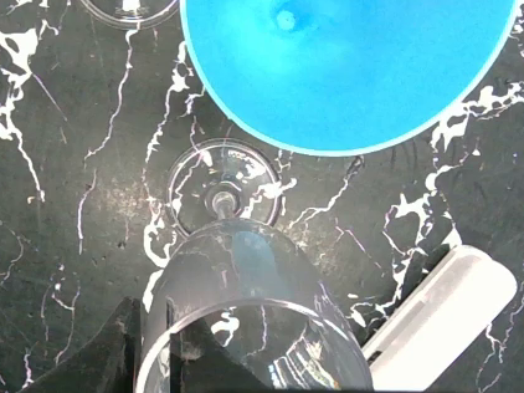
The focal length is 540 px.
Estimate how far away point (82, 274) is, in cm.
34.0
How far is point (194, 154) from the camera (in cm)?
31.2
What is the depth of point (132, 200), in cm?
32.2
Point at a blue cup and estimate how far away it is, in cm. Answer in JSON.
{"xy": [296, 32], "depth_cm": 23.8}
